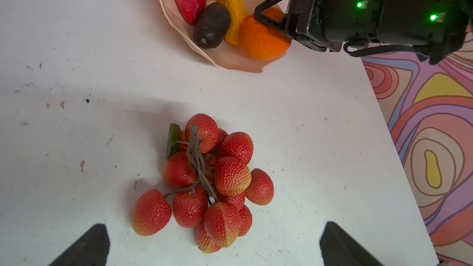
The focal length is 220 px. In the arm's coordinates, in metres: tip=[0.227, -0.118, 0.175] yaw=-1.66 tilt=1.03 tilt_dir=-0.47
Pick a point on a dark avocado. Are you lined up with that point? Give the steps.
Dark avocado: at (212, 24)
Spot straight below the gripper: (118, 235)
Gap right in the picture ≈ 0.079 m
Gap up in the picture ≈ 0.257 m
Picture right, in the arm's axes = (cos(yaw), sin(yaw)) = (cos(-1.66), sin(-1.66)) = (-0.089, -0.996)
Picture up, in the arm's axes = (-sin(yaw), cos(yaw)) = (0.996, -0.089)
Move = gap right * picture right + gap up * picture up = 0.079 * (-0.089, -0.996) + 0.257 * (0.996, -0.089) = (0.249, -0.102) m
New position = tip + move = (0.227, -0.118) + (0.249, -0.102) = (0.476, -0.220) m
Length of the move = sqrt(0.249^2 + (-0.102)^2) = 0.269 m
Lined up (within 0.02 m)? 0.269 >= 0.02, so no
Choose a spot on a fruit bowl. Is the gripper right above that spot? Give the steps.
Fruit bowl: at (228, 57)
Spot straight below the gripper: (118, 235)
Gap right in the picture ≈ 0.130 m
Gap up in the picture ≈ 0.244 m
Picture right, in the arm's axes = (cos(yaw), sin(yaw)) = (cos(-1.66), sin(-1.66)) = (-0.089, -0.996)
Picture up, in the arm's axes = (-sin(yaw), cos(yaw)) = (0.996, -0.089)
Move = gap right * picture right + gap up * picture up = 0.130 * (-0.089, -0.996) + 0.244 * (0.996, -0.089) = (0.231, -0.151) m
New position = tip + move = (0.227, -0.118) + (0.231, -0.151) = (0.458, -0.269) m
Length of the move = sqrt(0.231^2 + (-0.151)^2) = 0.276 m
Lined up (within 0.02 m)? 0.276 >= 0.02, so no
